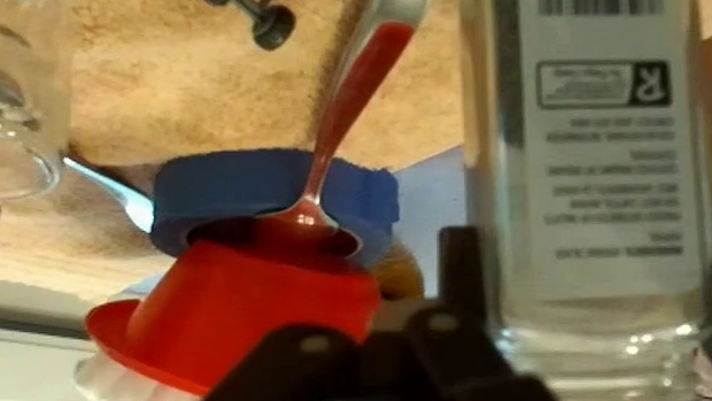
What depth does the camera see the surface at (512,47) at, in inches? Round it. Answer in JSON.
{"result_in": 6}
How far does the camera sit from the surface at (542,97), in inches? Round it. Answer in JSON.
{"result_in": 6}
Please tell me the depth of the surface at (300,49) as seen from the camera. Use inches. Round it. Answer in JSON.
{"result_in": 11}
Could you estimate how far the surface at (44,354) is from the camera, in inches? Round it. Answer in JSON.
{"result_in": 69}
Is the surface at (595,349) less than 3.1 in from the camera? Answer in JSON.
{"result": false}
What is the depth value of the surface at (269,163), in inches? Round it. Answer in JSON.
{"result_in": 14}
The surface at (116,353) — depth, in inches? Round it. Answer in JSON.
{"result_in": 13}
